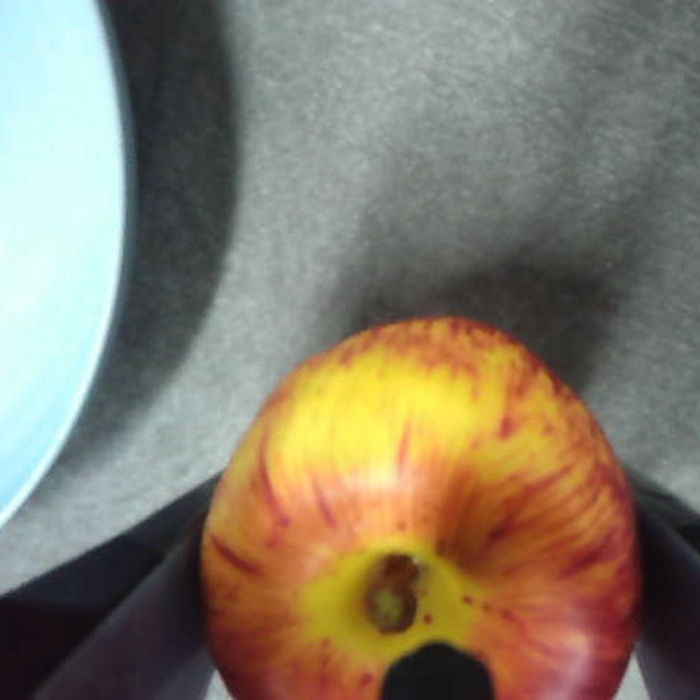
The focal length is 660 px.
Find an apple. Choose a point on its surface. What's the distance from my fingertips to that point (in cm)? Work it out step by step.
Where the fingertips would meet: at (426, 474), depth ≈ 13.4 cm
Apple: at (423, 492), depth ≈ 8.2 cm
Ahead = object depth - fingertip depth = 8.2 - 13.4 = -5.2 cm
Right of the fingertips ≈ 0.0 cm
Down from the fingertips ≈ -0.8 cm
Distance = √(ahead² + right² + down²) = √((-5.2)² + 0.0² + (-0.8)²) = 5.3 cm
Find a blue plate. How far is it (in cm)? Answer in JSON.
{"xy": [41, 178], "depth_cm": 13.9}
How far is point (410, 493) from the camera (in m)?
0.082
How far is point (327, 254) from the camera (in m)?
0.144
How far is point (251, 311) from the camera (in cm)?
14.7
